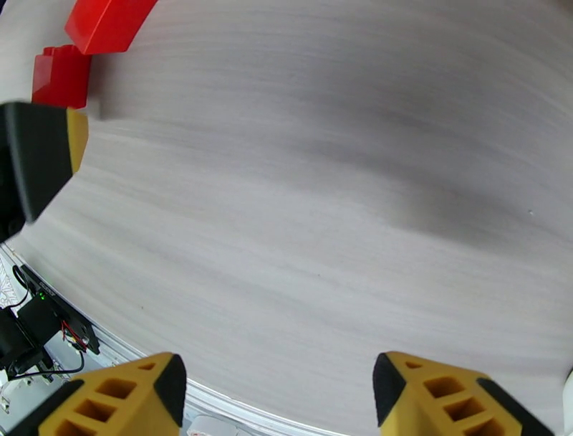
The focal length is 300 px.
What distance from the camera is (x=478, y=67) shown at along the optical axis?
85mm

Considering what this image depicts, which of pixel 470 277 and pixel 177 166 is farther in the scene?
pixel 177 166

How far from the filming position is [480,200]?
0.107m

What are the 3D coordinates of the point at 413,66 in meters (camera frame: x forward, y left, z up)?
(0.095, -0.049, 0.058)

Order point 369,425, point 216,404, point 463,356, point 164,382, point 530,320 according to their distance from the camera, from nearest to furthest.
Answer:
point 164,382 < point 530,320 < point 463,356 < point 369,425 < point 216,404

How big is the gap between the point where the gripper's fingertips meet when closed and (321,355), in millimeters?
94

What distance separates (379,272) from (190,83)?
12.6 centimetres

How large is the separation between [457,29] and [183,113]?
0.129 m

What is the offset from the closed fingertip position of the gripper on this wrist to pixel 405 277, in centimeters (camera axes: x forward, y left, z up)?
(4.4, -5.5, 2.2)

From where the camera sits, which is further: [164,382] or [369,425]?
[369,425]

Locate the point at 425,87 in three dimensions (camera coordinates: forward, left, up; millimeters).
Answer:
(97, -54, 51)

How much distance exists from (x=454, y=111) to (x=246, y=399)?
262 millimetres

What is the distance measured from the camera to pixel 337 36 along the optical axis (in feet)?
0.325

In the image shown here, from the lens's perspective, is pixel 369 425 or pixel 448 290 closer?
pixel 448 290

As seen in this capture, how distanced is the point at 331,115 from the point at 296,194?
0.039 m

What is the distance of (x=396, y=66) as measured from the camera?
0.319 ft

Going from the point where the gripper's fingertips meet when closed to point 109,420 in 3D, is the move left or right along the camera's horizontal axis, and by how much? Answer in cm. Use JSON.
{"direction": "left", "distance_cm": 4.3}

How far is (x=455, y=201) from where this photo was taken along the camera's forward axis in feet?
0.365

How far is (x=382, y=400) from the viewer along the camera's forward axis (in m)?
0.080

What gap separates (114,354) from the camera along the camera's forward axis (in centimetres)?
30.2

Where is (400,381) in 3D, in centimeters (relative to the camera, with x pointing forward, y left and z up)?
(6.9, -3.2, -4.4)

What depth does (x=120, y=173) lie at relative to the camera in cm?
16.4

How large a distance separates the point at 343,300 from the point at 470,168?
0.090 meters

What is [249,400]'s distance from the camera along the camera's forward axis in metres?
0.232

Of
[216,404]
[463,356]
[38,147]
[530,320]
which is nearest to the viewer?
[38,147]

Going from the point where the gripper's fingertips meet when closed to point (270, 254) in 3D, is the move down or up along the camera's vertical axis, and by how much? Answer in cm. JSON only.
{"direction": "up", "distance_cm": 3.2}

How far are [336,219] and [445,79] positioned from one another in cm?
7.7
